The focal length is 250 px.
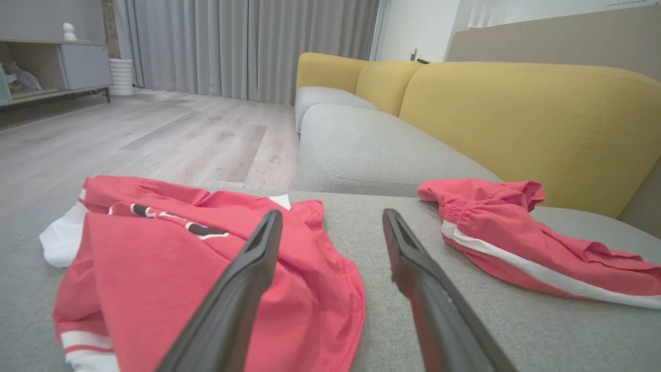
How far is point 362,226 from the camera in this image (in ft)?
1.012

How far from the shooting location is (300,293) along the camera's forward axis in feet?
0.534

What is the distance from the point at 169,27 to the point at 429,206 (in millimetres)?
3797

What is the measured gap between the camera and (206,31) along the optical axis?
9.664ft

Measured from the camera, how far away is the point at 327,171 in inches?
23.74

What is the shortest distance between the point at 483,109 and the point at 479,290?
2.893 feet

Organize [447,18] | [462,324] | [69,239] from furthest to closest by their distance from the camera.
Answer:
1. [447,18]
2. [69,239]
3. [462,324]

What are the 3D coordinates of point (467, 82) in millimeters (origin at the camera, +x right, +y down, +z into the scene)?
(554, -470, 1010)

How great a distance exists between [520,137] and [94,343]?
96.2 centimetres

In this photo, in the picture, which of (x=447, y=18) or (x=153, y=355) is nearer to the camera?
(x=153, y=355)

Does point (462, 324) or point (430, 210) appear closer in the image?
point (462, 324)

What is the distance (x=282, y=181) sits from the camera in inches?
49.98

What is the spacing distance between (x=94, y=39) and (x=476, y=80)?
333.3 cm

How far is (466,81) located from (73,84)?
8.599 ft

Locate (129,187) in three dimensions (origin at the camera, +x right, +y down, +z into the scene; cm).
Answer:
(-19.3, -1.0, 23.7)

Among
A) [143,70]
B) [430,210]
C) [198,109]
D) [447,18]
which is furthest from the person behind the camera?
[143,70]

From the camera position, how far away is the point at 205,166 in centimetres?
130.4

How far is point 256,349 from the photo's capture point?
0.470 ft

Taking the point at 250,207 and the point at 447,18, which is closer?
the point at 250,207

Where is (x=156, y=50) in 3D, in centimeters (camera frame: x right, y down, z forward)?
(-210.9, -177.6, 294.7)

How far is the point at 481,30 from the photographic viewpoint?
1.369 m

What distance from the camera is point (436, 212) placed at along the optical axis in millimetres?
376

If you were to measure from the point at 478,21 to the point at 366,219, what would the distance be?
1896mm
